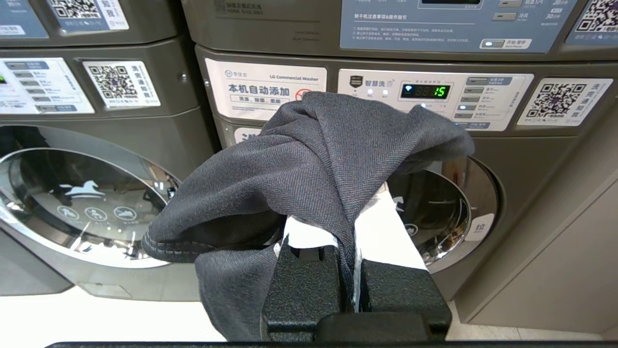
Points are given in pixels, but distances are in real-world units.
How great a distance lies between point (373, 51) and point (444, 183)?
351 millimetres

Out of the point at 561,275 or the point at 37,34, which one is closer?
the point at 37,34

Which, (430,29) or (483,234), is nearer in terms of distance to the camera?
(430,29)

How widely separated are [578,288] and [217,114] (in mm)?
1068

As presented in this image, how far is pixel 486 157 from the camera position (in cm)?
57.9

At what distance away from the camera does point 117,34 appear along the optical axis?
1.537 feet

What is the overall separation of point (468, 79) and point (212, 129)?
1.555ft

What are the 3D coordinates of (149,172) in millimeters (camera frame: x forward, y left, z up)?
(686, 353, 3)

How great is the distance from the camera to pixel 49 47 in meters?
0.480

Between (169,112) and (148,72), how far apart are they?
0.079 metres

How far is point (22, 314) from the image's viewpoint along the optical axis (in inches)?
45.83

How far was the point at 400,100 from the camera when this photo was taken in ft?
1.598

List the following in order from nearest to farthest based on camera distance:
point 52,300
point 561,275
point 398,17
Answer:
point 398,17 < point 561,275 < point 52,300

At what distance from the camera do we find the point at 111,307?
3.851 ft

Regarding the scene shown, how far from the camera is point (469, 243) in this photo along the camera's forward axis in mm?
784

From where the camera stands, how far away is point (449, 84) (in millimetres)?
464

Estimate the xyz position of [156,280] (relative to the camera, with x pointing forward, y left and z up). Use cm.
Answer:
(103.9, 51.6, -35.2)
